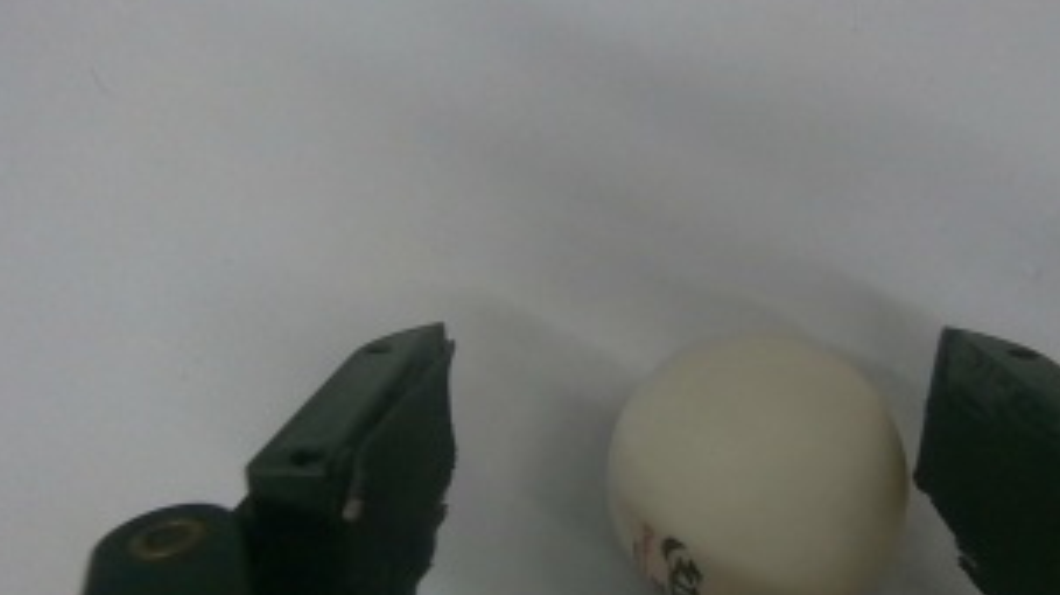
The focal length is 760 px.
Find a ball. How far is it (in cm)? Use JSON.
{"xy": [753, 477], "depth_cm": 8.8}
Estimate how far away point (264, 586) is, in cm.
6.7
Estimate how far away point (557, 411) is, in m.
0.129
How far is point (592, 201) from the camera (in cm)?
13.9
